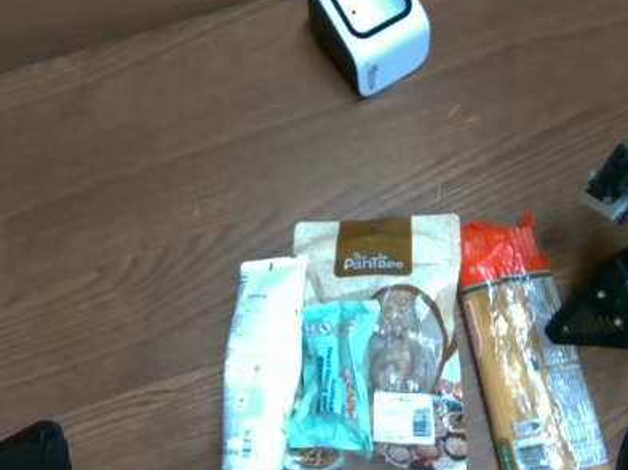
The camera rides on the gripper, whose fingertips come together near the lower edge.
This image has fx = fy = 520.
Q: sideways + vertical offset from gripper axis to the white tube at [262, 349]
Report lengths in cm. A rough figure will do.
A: 6 centimetres to the left, then 19 centimetres down
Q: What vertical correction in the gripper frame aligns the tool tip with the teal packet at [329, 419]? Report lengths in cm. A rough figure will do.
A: 23 centimetres down
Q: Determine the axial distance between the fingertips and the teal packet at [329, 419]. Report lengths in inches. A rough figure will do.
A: 10 inches
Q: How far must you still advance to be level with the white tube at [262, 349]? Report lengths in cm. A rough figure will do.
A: 30 centimetres
